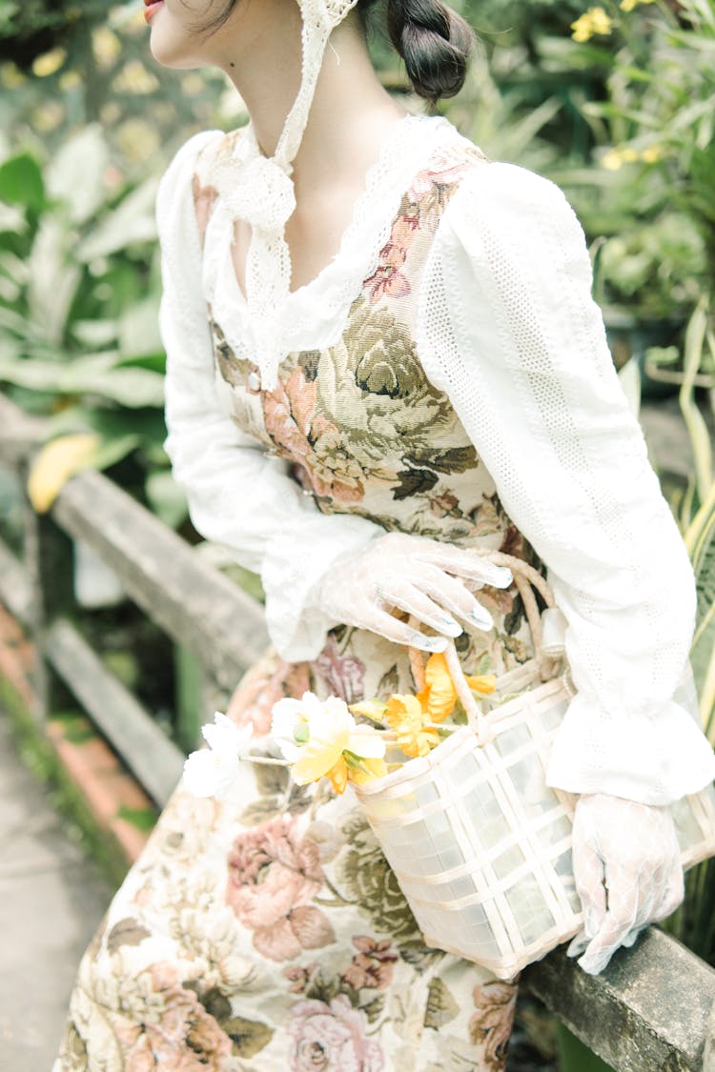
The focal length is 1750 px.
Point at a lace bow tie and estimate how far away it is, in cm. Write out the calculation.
Position in the image: (256, 193)
Edge pixels: (220, 162), (287, 220)
Apparent span = √((287 − 220)² + (220 − 162)²) = 89 px
Actual span ≈ 7.4 cm
Depth = focal length × actual span ÷ apparent span = 1750 × 7.4 ÷ 89 = 145.5 cm
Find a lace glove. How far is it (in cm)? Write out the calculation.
Position in the image: (408, 589)
Edge pixels: (318, 586), (507, 586)
Apparent span = 507 − 318 = 189 px
Actual span ≈ 15.0 cm
Depth = focal length × actual span ÷ apparent span = 1750 × 15.0 ÷ 189 = 138.9 cm
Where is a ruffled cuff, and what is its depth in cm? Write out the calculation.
Position in the image: (303, 579)
Edge pixels: (277, 652), (333, 515)
Apparent span = √((333 − 277)² + (652 − 515)²) = 148 px
Actual span ≈ 12.7 cm
Depth = focal length × actual span ÷ apparent span = 1750 × 12.7 ÷ 148 = 150.2 cm
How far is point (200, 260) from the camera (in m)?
1.617
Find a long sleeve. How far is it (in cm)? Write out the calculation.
Position in the image: (234, 456)
Edge pixels: (161, 182), (307, 658)
Apparent span = √((307 − 161)² + (658 − 182)²) = 498 px
Actual span ≈ 46.0 cm
Depth = focal length × actual span ÷ apparent span = 1750 × 46.0 ÷ 498 = 161.6 cm
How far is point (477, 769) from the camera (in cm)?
131.1
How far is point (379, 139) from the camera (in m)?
1.405
